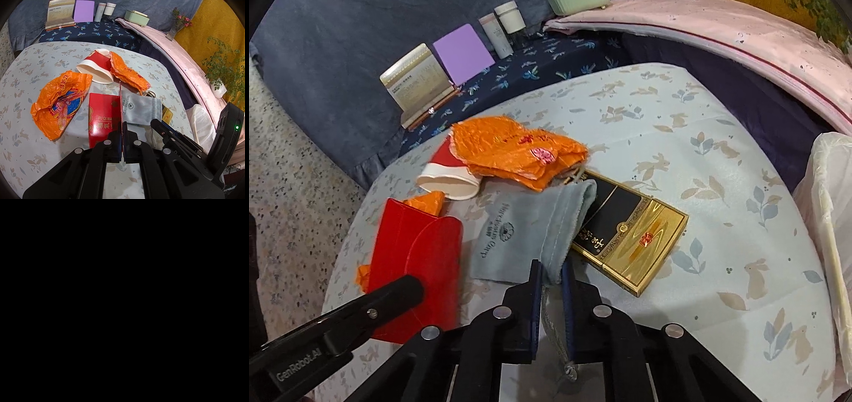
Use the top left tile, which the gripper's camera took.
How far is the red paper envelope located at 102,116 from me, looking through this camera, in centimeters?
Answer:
14.3 cm
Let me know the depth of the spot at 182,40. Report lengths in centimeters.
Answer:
81.1 cm
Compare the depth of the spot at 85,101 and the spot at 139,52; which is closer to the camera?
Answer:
The spot at 85,101
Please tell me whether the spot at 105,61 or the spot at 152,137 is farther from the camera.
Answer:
The spot at 105,61
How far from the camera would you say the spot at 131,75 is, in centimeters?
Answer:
19.7 cm
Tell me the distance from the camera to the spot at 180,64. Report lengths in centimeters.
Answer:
40.0 cm
